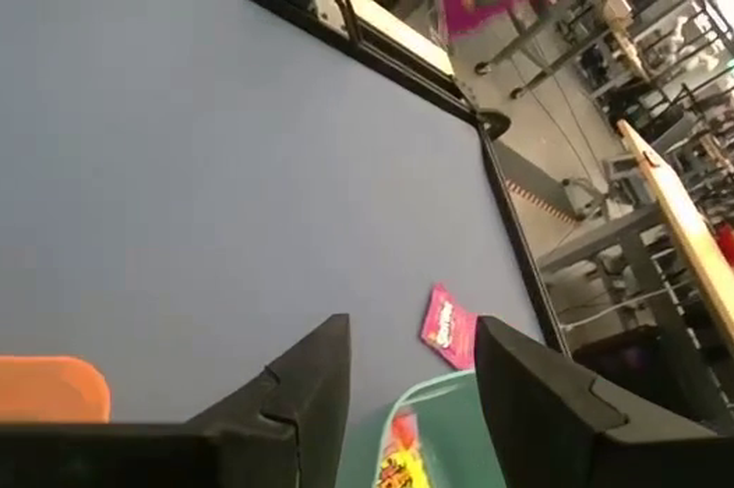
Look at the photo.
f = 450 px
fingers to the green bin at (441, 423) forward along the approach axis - 19.0 centimeters.
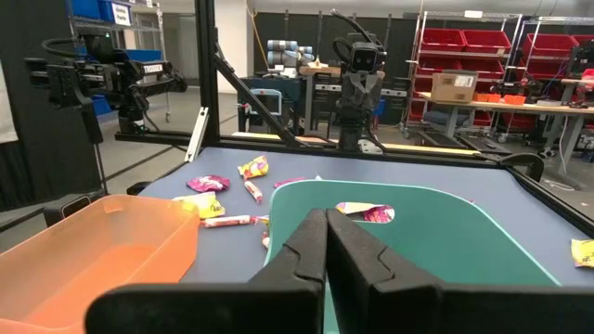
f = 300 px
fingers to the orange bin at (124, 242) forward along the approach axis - 22.5 centimeters.
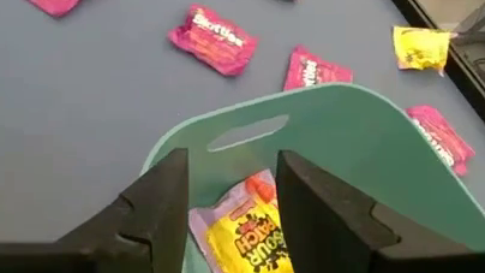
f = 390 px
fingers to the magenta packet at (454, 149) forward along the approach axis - 26.5 centimeters.
